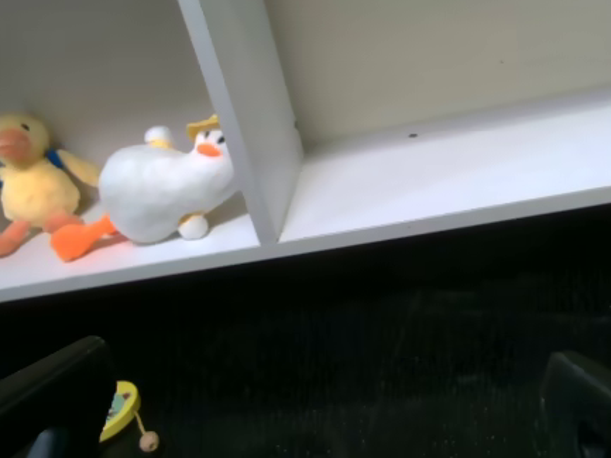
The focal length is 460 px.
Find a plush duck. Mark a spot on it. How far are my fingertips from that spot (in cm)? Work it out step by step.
Where the fingertips would meet: at (334, 350), depth ≈ 9.9 cm
Plush duck: at (33, 183), depth ≈ 42.0 cm
Forward = object depth − fingertip depth = 42.0 − 9.9 = 32.1 cm
Right of the fingertips ≈ -27.5 cm
Down from the fingertips ≈ -5.3 cm
Total distance = √(forward² + right² + down²) = √(32.1² + (-27.5)² + (-5.3)²) = 42.6 cm
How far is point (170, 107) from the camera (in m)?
0.446
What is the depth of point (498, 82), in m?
0.463
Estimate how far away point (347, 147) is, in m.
0.463
